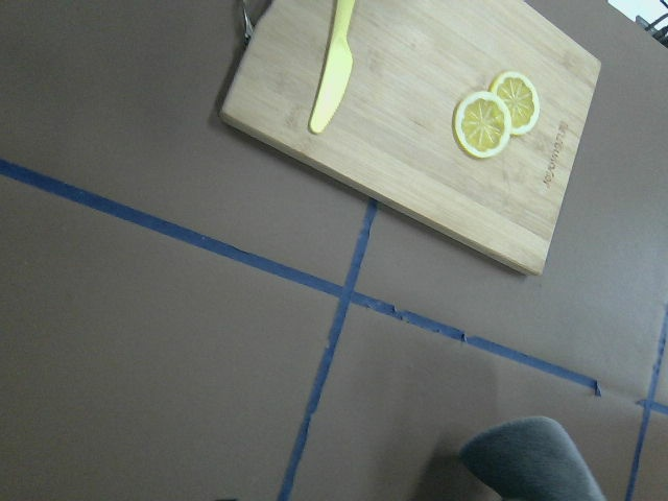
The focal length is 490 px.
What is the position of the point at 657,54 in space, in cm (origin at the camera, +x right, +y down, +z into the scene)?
(37.6, -23.2, 56.3)

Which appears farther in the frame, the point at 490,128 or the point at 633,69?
the point at 633,69

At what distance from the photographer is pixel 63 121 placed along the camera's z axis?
0.338 m

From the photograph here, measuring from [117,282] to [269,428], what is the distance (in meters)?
0.163

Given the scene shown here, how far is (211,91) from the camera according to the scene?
14.79 inches

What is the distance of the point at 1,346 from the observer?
321mm

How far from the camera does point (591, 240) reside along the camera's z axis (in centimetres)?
51.9

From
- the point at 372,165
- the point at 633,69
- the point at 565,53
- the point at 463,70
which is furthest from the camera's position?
the point at 633,69

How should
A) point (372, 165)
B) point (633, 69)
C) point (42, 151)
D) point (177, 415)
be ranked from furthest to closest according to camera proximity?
point (633, 69), point (372, 165), point (177, 415), point (42, 151)

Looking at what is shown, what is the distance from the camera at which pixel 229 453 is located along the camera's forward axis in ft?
1.231

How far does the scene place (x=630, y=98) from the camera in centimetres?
54.5

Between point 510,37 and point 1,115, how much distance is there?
43.2 centimetres

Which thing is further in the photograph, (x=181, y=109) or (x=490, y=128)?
(x=490, y=128)

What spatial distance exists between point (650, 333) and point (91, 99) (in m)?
0.605

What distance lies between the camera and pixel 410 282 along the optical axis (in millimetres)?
437

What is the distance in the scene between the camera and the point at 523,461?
0.390 m

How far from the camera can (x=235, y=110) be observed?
366mm

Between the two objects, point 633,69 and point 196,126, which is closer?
point 196,126

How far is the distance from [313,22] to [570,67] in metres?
0.276

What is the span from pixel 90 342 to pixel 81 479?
9.5cm

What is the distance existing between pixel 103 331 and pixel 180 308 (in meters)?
0.054

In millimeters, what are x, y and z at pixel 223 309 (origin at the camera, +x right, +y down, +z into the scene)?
(-86, 43, 376)

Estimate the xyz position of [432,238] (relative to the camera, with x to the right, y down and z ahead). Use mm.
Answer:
(90, -14, 447)
